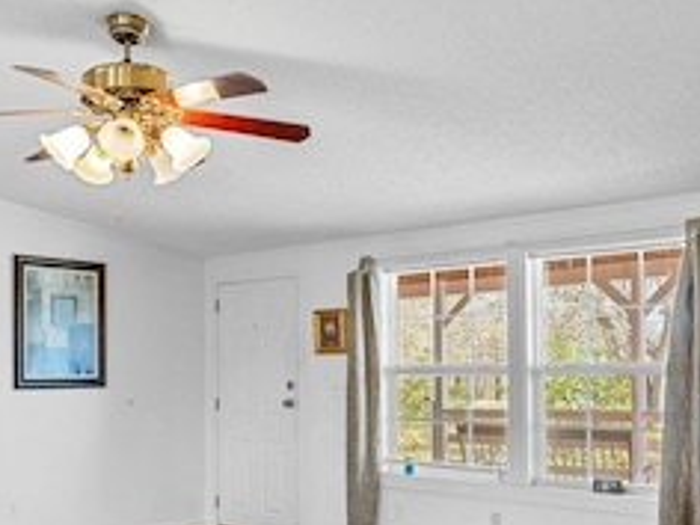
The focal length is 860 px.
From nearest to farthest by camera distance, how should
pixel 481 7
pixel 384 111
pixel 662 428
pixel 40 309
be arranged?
1. pixel 481 7
2. pixel 384 111
3. pixel 662 428
4. pixel 40 309

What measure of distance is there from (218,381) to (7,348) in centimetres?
183

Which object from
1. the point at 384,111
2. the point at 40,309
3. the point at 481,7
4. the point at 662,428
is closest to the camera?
the point at 481,7

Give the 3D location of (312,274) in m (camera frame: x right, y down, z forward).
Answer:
(-0.30, 0.11, 6.22)

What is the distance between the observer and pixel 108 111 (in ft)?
9.22

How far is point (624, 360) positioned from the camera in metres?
4.98

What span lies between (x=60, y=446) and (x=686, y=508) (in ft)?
12.7

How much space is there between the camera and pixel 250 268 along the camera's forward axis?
6582 millimetres

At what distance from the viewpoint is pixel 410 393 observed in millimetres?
5773

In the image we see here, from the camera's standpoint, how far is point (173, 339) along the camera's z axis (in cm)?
659

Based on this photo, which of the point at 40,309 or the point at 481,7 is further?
the point at 40,309

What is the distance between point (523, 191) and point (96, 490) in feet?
11.6

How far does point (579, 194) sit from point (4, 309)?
11.8ft

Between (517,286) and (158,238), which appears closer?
(517,286)

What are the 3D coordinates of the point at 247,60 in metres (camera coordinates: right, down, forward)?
(-0.40, -0.74, 3.31)

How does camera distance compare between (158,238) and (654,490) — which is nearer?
(654,490)

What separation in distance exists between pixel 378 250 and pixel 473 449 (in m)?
1.46

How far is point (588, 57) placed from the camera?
323 centimetres

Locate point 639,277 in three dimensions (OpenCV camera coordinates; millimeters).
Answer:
(1548, 113, 5011)

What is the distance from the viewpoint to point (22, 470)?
5391 millimetres

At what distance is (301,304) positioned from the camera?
246 inches

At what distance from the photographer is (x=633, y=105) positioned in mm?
3622

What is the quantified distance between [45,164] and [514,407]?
3.08 m
